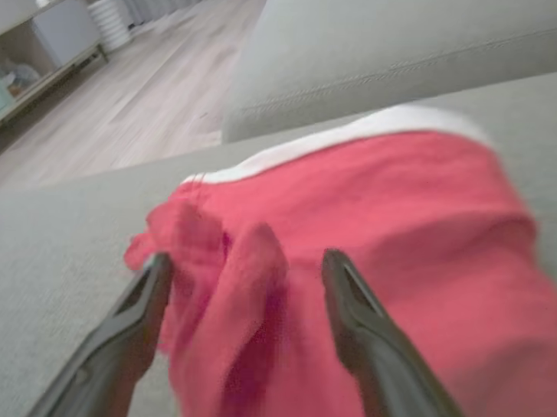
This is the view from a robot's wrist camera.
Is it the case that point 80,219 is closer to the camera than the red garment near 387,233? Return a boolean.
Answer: False
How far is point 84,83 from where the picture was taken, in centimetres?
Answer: About 252.6 cm
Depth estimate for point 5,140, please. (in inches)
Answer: About 84.9 in
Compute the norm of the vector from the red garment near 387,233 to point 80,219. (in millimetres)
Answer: About 273 mm
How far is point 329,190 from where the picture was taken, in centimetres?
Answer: About 15.5 cm
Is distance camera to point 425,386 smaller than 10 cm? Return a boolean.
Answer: True
